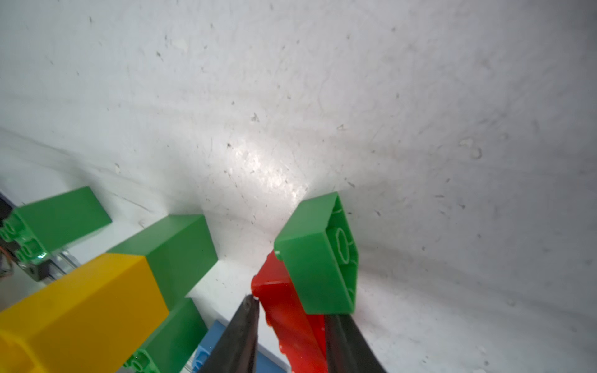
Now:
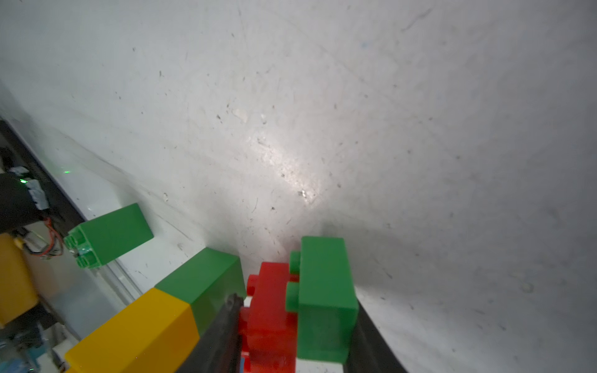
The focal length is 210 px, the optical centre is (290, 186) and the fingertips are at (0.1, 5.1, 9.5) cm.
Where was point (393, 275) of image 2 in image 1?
[354, 183]
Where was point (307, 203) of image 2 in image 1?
[261, 127]
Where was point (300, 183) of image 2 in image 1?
[251, 107]
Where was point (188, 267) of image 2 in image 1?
[145, 232]
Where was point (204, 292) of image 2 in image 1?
[163, 244]
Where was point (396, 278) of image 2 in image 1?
[358, 186]
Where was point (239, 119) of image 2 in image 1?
[179, 50]
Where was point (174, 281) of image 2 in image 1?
[128, 244]
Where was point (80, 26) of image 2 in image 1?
out of view
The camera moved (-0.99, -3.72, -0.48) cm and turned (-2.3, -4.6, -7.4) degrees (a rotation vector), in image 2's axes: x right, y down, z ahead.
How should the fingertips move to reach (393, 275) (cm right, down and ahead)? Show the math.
Match in image 1: (354, 183)
Lens distortion: small
With the camera's turn undone = (354, 183) rotated by (2.3, 4.6, 7.4) degrees = (373, 184)
Shift in y = 184 - 275 = -91 px
Pixels from centre = 184 - 186 = -2 px
Depth = (focal length × move down - pixels from centre × move ahead) / shift = (210 × (-3.72) - (-2) × (-0.48)) / (-91) = (-781.2 - 0.96) / (-91) = -782.16 / (-91) = 8.6 cm
Right of the camera ≈ 4.2 cm
Down from the camera ≈ 3.4 cm
From the fingertips = (right, down, depth) - fingertips = (4.2, 3.4, 8.6) - (0.1, 5.1, 9.5) = (4.1, -1.7, -0.9) cm
Between the fingers? no
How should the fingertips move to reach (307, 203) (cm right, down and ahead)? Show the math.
Match in image 1: (261, 127)
Lens distortion: small
With the camera's turn undone = (261, 127) rotated by (2.3, 4.6, 7.4) degrees = (286, 116)
Shift in y = 116 - 203 = -87 px
Pixels from centre = 116 - 186 = -70 px
Depth = (focal length × move down - pixels from centre × move ahead) / shift = (210 × (-3.72) - (-70) × (-0.48)) / (-87) = (-781.2 - 33.6) / (-87) = -814.8 / (-87) = 9.4 cm
Right of the camera = (x - centre x) × depth / focal length = (307 - 290) × 9.4 / 210 = 0.8 cm
Down from the camera = (y - centre y) × depth / focal length = (203 - 186) × 9.4 / 210 = 0.8 cm
From the fingertips = (right, down, depth) - fingertips = (0.8, 0.8, 9.4) - (0.1, 5.1, 9.5) = (0.7, -4.3, -0.1) cm
Between the fingers? no
